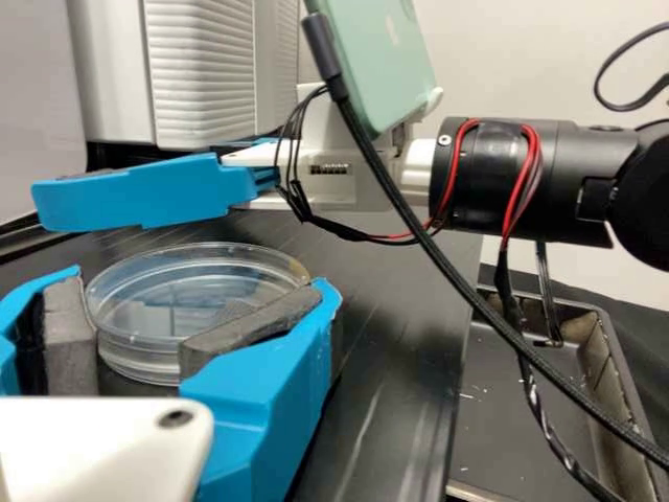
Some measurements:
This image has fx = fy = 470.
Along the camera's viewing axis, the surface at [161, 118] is 38 centimeters out.
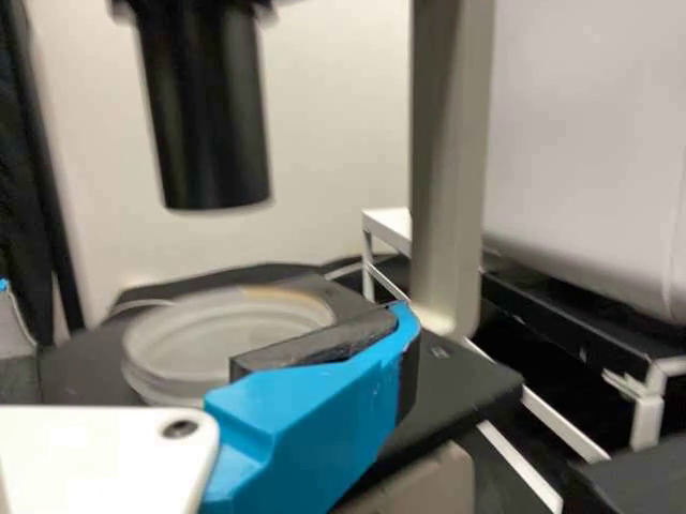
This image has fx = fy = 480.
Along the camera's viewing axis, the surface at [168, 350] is 21 centimeters out.
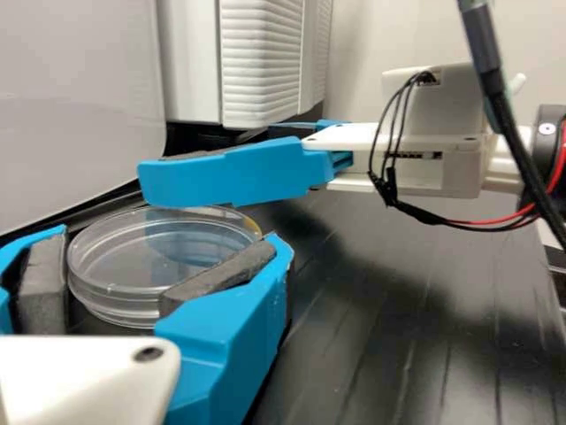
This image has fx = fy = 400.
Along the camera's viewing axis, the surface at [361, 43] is 68 centimeters out.
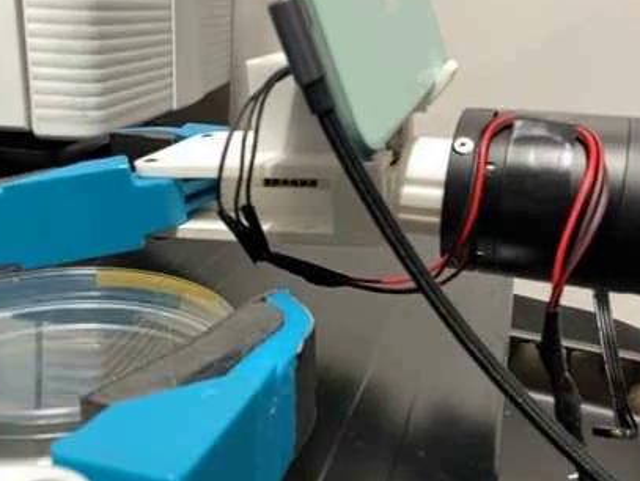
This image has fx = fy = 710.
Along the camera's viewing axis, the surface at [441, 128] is 69 centimeters out.
